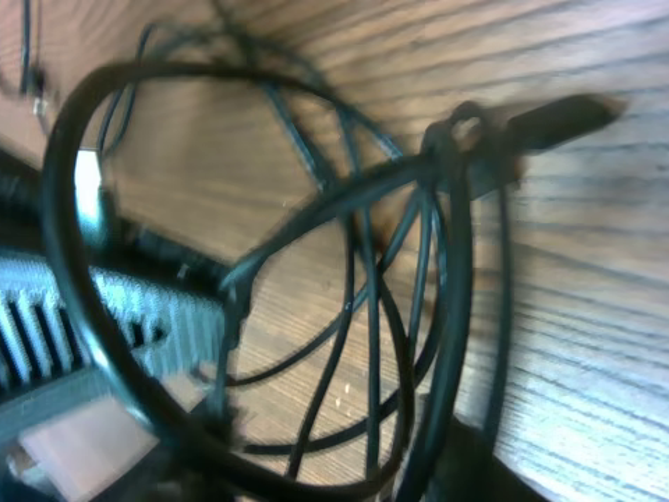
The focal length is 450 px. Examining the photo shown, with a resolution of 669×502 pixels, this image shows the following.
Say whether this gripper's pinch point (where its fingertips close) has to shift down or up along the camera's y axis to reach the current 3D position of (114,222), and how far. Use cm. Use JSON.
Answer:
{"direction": "up", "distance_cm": 4.1}

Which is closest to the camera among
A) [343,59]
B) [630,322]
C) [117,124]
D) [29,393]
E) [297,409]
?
[29,393]

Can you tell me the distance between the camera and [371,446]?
191mm

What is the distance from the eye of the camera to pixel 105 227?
0.103 meters

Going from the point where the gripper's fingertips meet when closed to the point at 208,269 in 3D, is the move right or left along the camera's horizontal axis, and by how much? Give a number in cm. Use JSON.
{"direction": "left", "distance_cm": 2.9}

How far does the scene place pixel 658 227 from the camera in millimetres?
118

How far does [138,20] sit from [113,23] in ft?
0.094

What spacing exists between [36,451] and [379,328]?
2.084ft

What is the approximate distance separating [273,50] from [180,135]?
0.082 metres

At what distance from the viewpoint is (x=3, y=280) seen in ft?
0.286

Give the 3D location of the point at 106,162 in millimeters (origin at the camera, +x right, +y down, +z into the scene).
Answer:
(-152, -59, 300)

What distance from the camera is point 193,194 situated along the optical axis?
0.806ft

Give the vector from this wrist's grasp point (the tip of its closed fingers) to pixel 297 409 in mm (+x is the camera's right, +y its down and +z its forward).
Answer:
(-18, 46, 135)

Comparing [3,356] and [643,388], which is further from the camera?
[643,388]

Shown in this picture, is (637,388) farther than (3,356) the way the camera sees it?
Yes

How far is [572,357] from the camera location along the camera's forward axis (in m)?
0.139

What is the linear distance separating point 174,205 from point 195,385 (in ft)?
0.379

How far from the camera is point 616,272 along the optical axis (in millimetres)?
126

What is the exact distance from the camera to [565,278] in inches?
5.34

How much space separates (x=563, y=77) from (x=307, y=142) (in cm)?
9.8

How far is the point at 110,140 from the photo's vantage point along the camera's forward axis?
11.44 inches

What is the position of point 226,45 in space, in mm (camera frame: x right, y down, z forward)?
(-49, -94, 204)

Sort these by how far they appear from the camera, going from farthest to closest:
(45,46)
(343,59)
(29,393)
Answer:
(45,46)
(343,59)
(29,393)

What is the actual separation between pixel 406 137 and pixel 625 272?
79 millimetres

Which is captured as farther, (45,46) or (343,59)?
(45,46)

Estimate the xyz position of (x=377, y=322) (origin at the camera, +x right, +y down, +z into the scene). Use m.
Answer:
(0.017, 0.028, 0.178)

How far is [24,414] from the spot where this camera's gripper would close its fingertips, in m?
0.069
